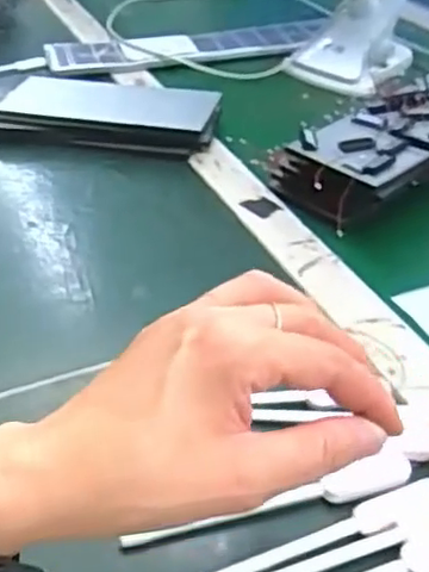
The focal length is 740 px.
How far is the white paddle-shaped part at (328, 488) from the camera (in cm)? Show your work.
Endpoints: (121, 550), (405, 457)
Real size ≈ 14.4 cm
Size in pixels = √((405 - 121)² + (550 - 457)²) = 299 px
Distance from the camera = focal length × real size / size in pixels = 740 × 14.4 / 299 = 35.6 cm
